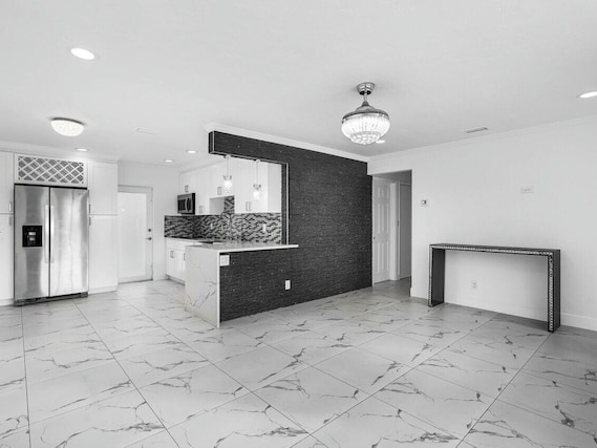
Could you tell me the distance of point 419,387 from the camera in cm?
250

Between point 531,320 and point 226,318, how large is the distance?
3.97 m

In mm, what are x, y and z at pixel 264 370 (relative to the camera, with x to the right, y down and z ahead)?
(-289, 1269, 2768)

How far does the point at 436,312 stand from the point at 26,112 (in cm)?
565

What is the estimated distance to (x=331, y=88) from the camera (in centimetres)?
291

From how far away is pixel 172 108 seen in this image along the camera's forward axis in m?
3.44

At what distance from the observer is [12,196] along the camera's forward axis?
4997 mm

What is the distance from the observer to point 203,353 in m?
3.15

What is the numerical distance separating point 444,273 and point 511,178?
1.68 meters

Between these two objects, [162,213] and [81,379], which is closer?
[81,379]

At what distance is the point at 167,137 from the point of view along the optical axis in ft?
15.3

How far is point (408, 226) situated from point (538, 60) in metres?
5.24

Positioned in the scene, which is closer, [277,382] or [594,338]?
[277,382]

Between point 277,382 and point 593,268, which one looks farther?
point 593,268

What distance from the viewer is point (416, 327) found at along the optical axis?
3.88 metres

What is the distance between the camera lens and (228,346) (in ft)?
10.8

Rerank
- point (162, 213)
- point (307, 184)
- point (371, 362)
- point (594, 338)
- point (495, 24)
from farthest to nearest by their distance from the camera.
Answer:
point (162, 213), point (307, 184), point (594, 338), point (371, 362), point (495, 24)

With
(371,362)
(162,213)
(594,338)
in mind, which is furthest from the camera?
(162,213)

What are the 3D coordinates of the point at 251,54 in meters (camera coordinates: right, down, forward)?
(-0.34, -1.23, 2.32)

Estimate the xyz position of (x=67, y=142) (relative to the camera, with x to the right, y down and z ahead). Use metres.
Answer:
(-3.55, -1.26, 4.93)

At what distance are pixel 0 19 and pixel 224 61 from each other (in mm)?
1315

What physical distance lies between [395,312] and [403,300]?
0.70 m

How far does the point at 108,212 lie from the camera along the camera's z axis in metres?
5.89
